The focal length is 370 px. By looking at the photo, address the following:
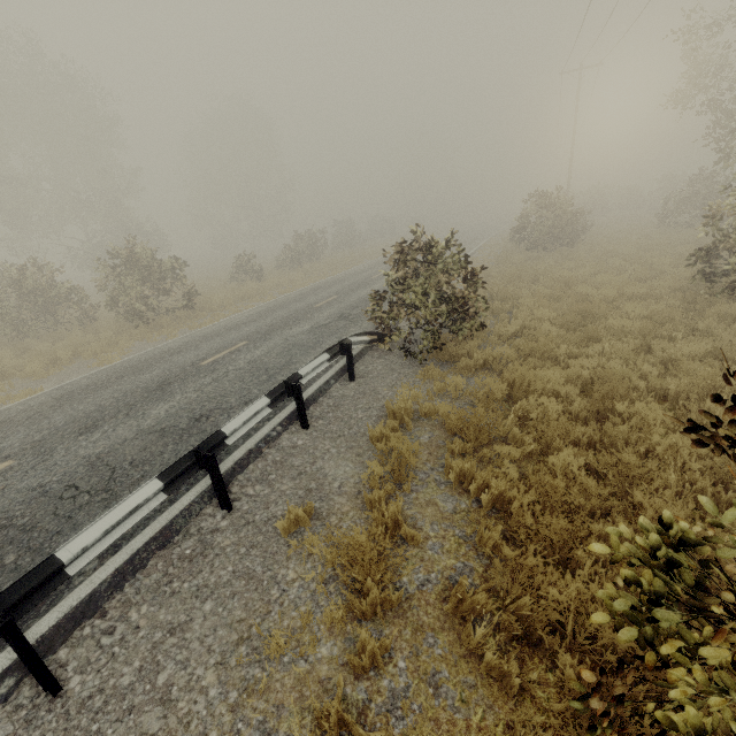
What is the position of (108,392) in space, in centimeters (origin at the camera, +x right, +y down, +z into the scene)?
(-591, 56, 838)

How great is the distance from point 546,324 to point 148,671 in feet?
30.0

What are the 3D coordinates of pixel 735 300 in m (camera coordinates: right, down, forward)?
(9.24, -1.69, 9.25)

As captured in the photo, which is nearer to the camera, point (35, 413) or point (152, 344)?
point (35, 413)

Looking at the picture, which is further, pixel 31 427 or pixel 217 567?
pixel 31 427

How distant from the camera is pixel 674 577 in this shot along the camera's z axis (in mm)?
1697

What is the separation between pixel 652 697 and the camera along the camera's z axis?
2467mm

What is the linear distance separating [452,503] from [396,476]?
2.63 feet

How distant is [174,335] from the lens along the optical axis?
44.5ft

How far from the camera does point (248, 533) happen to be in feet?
14.2

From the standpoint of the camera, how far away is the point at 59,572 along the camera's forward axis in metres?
3.24

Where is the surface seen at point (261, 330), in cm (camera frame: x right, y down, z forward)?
(-343, -121, 1188)

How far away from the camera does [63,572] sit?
3262mm

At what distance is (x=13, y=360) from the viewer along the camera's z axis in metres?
12.1

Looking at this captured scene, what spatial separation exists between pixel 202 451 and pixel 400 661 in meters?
3.12

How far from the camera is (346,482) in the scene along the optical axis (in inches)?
195

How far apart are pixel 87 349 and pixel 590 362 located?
15944mm

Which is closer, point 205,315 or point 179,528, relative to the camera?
point 179,528

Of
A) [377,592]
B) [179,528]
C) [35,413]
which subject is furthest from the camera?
[35,413]

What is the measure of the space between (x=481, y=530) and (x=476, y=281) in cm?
532

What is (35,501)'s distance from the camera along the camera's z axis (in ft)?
16.2

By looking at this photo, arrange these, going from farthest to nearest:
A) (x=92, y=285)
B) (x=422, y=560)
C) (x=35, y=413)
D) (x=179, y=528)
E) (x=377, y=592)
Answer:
1. (x=92, y=285)
2. (x=35, y=413)
3. (x=179, y=528)
4. (x=422, y=560)
5. (x=377, y=592)
